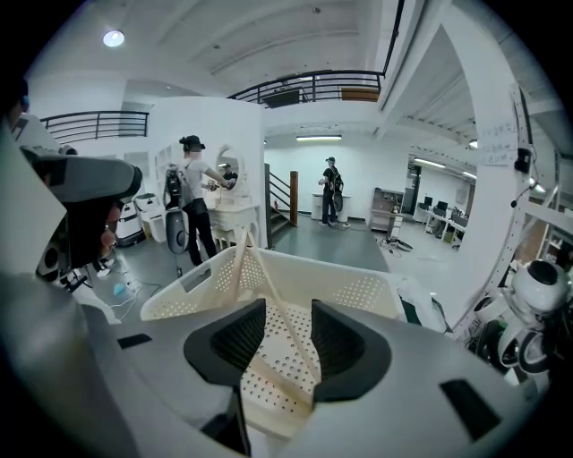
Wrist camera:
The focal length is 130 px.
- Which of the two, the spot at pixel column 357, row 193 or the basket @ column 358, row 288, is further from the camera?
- the spot at pixel column 357, row 193
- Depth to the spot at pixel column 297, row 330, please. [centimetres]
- roughly 26 cm
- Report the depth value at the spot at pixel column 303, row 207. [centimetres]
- roughly 434 cm
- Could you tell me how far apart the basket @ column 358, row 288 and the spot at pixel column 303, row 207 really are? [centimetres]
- roughly 422 cm
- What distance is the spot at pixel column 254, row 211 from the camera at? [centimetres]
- roughly 173 cm
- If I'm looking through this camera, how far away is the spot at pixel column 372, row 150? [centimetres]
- roughly 302 cm
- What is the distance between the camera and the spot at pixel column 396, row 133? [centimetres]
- roughly 256 cm
